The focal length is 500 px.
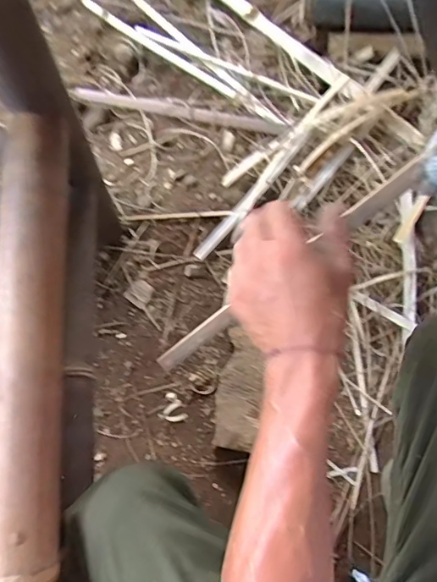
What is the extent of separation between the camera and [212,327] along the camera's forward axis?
0.504 m

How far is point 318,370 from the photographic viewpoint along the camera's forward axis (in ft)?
1.100

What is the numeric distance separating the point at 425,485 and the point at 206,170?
2.048ft

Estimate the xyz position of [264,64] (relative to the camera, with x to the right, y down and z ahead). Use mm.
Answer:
(84, -413, 936)

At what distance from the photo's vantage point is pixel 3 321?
46.0cm

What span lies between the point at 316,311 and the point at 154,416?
488 mm

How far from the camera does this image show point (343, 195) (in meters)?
0.820

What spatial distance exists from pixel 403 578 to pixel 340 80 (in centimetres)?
75.5

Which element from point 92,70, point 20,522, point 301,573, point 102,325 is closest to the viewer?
point 301,573

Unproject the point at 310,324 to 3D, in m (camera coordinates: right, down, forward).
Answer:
(0.063, 0.023, 0.341)

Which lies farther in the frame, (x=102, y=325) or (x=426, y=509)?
(x=102, y=325)

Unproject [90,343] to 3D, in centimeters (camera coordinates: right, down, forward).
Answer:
(-20.7, 8.5, 80.0)

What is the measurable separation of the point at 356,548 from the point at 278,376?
0.485 m

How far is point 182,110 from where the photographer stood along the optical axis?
2.919 feet

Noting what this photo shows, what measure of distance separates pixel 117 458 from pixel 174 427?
0.099 metres

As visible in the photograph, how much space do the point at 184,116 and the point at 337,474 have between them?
645 millimetres

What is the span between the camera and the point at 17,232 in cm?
48.7

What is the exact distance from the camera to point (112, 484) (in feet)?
1.511

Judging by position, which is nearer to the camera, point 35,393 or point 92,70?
point 35,393

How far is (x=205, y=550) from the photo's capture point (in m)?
0.441

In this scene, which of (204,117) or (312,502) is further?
(204,117)

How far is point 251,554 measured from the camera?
1.020 feet

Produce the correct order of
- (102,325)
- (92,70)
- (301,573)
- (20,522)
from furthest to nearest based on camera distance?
1. (92,70)
2. (102,325)
3. (20,522)
4. (301,573)
